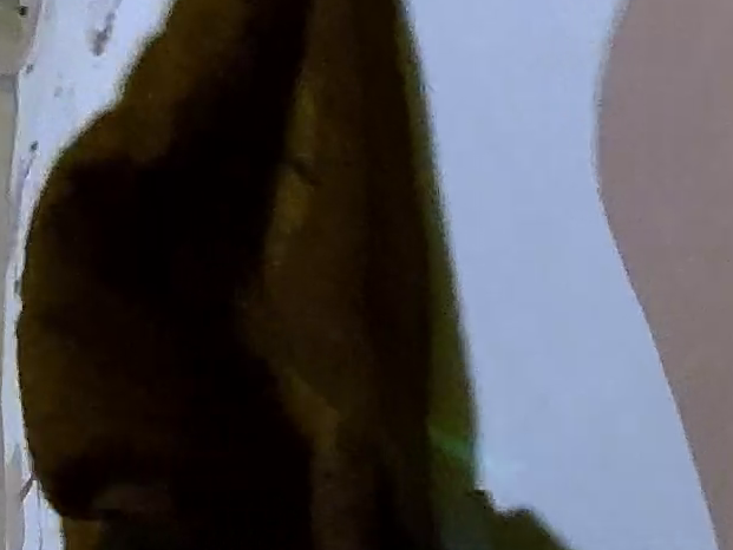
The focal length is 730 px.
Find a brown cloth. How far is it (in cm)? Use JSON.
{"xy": [275, 174], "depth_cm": 15.3}
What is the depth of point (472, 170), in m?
0.133
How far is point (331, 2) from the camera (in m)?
0.153
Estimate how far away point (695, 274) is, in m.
0.088
